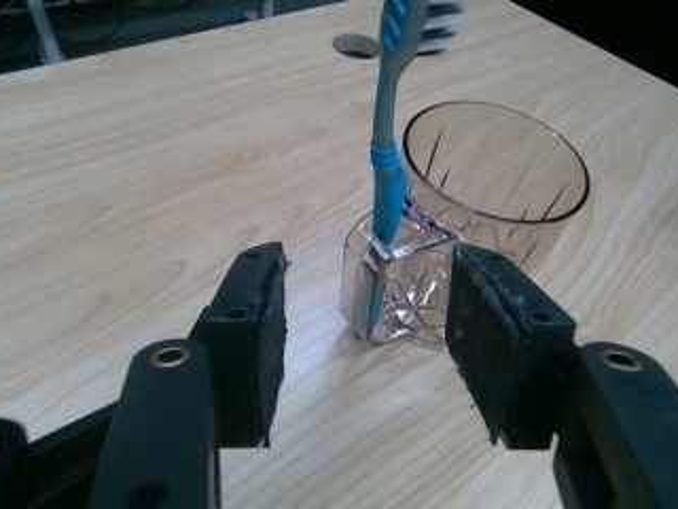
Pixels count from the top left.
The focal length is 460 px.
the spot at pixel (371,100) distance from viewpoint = 38.6 centimetres
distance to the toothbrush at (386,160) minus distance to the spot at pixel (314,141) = -20.2 centimetres
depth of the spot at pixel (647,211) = 34.1 centimetres
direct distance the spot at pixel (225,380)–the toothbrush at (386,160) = 8.7 centimetres
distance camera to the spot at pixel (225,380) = 7.6 centimetres
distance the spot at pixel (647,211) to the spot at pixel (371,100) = 22.5 centimetres
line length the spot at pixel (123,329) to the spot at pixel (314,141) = 19.1 centimetres
